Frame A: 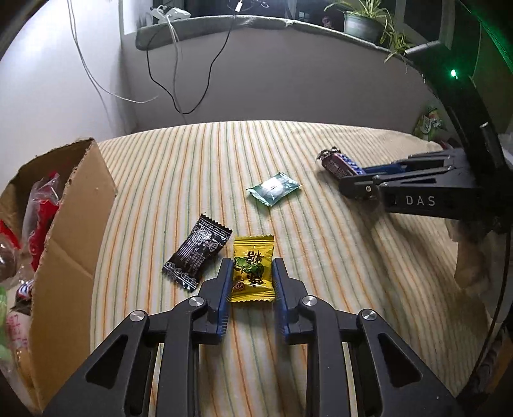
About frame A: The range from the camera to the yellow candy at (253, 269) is 0.113 m.
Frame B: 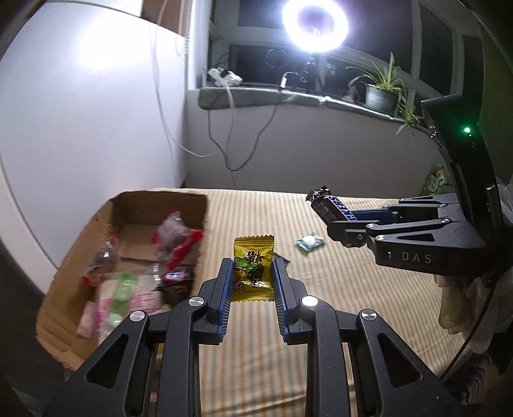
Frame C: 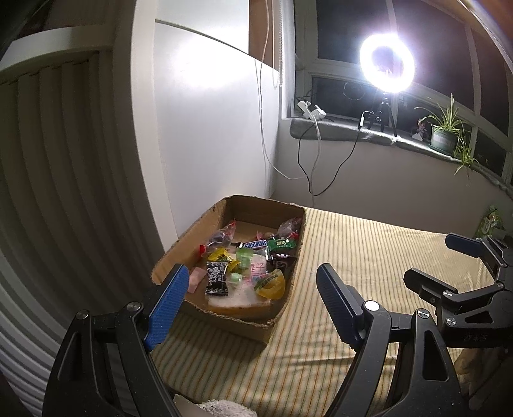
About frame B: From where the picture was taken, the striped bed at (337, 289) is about 0.232 m away.
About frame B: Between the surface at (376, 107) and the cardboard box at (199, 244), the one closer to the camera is the cardboard box at (199, 244).
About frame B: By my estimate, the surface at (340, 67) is 1.028 m from the camera.
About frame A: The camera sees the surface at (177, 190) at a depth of 0.171 m.
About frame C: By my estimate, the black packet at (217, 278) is 0.237 m from the camera.
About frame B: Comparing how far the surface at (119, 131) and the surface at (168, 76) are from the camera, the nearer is the surface at (119, 131).
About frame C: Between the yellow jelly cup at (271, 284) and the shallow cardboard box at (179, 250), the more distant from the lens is the shallow cardboard box.
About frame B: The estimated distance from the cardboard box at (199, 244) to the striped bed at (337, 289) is 0.185 m.
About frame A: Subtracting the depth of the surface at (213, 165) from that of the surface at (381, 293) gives -0.075 m.
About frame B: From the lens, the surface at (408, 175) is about 0.735 m away.
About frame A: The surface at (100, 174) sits 0.132 m from the camera.
